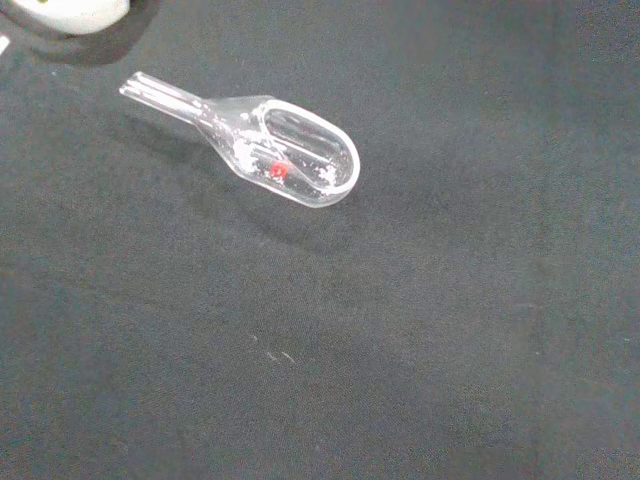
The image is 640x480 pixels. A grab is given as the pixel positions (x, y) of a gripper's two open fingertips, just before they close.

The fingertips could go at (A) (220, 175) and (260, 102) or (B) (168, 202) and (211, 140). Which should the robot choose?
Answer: A

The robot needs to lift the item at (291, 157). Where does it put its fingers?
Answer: [[212, 185], [266, 93]]

